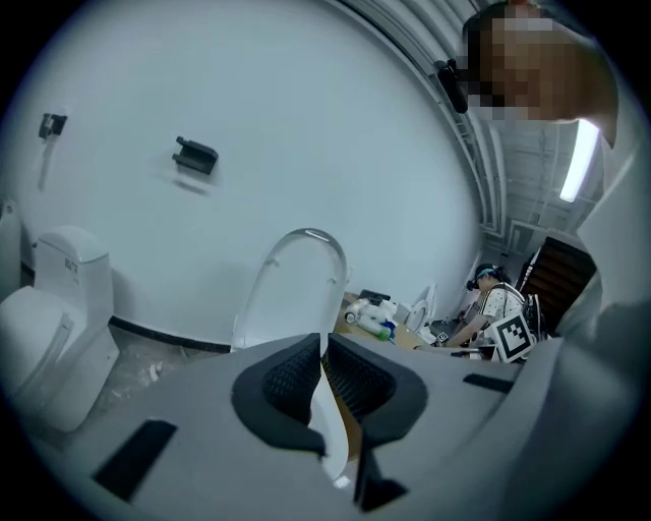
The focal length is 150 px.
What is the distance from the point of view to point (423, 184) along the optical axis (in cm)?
108.0

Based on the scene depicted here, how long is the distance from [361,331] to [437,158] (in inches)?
63.62

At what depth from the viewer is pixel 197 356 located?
695 millimetres

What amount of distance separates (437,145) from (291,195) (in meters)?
1.475

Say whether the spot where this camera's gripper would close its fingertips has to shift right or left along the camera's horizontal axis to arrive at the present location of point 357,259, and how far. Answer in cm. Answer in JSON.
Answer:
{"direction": "right", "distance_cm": 21.2}

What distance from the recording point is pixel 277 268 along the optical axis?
0.540 meters

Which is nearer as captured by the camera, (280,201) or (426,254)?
(280,201)

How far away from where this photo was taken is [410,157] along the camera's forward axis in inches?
36.71

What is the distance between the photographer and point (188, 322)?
66.2 centimetres

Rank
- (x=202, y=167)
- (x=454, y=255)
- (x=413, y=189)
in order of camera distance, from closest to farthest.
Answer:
(x=202, y=167) → (x=413, y=189) → (x=454, y=255)

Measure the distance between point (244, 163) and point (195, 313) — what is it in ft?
2.654

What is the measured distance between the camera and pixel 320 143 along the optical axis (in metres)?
0.667

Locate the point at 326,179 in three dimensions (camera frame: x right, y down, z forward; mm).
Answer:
(8, -420, 743)

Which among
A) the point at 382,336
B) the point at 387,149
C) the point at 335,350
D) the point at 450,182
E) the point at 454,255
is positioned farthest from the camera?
the point at 454,255

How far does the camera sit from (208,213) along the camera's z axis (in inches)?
22.19

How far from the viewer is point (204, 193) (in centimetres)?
53.2

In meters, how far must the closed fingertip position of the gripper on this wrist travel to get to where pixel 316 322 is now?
0.580

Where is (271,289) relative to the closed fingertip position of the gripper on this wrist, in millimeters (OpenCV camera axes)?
(-204, 54, 430)

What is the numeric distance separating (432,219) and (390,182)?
0.718 metres

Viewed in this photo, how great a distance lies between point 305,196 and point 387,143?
26.47 inches

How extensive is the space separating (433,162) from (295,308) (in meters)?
1.611

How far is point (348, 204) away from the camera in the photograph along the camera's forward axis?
84.4 cm

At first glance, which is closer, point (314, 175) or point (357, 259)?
point (314, 175)

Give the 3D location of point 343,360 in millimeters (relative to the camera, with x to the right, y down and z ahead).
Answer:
(12, 63, 86)

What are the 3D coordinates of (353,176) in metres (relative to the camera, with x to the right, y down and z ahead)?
(0.164, -0.477, 0.800)

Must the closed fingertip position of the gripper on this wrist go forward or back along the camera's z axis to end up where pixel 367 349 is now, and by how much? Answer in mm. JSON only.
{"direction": "back", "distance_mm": 29}
